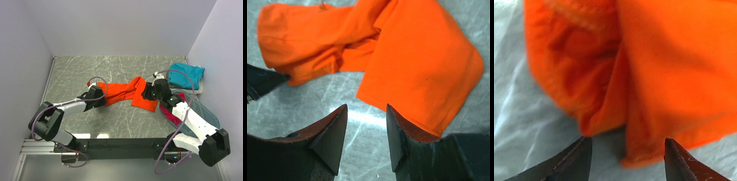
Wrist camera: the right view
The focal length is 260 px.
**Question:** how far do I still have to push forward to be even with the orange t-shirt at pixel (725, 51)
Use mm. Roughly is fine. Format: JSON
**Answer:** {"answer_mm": 19}

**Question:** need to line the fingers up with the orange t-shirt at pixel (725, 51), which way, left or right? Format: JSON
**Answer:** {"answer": "right"}

